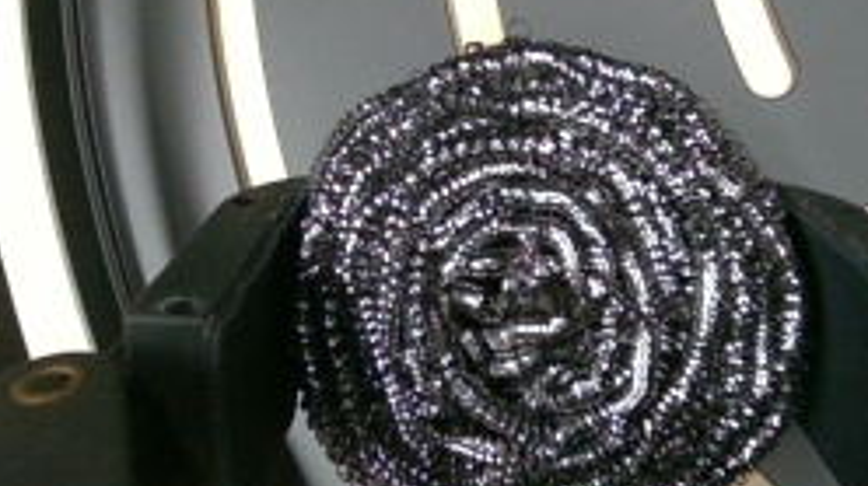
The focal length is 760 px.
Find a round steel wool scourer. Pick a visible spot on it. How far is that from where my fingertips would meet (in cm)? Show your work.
Where the fingertips would meet: at (517, 218), depth ≈ 11.2 cm
Round steel wool scourer: at (554, 291), depth ≈ 7.5 cm
Forward = object depth − fingertip depth = 7.5 − 11.2 = -3.7 cm
Right of the fingertips ≈ 0.1 cm
Down from the fingertips ≈ 0.5 cm
Distance = √(forward² + right² + down²) = √((-3.7)² + 0.1² + 0.5²) = 3.7 cm
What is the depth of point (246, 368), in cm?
7.1
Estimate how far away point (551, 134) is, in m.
0.078
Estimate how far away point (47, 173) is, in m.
0.132
